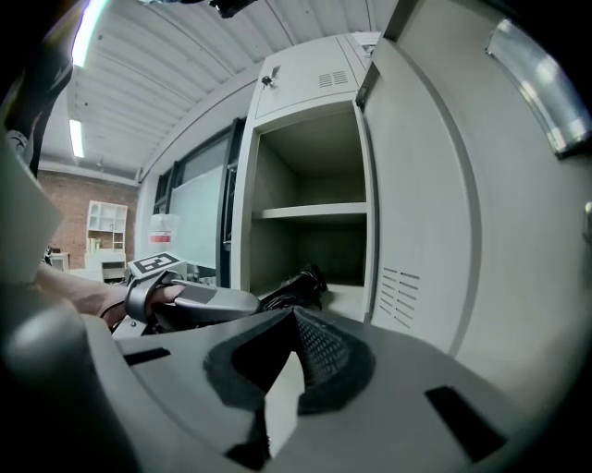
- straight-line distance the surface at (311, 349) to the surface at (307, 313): 1 in
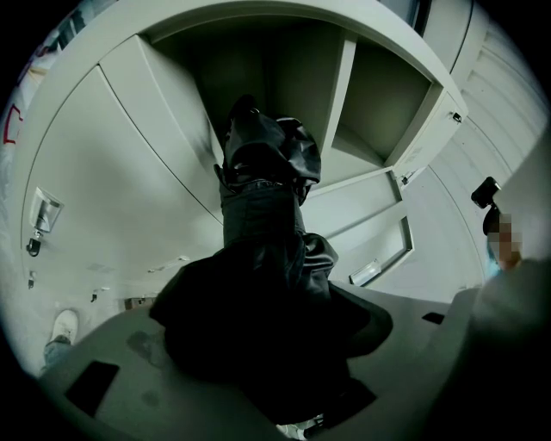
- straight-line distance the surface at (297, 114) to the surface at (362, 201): 10 in
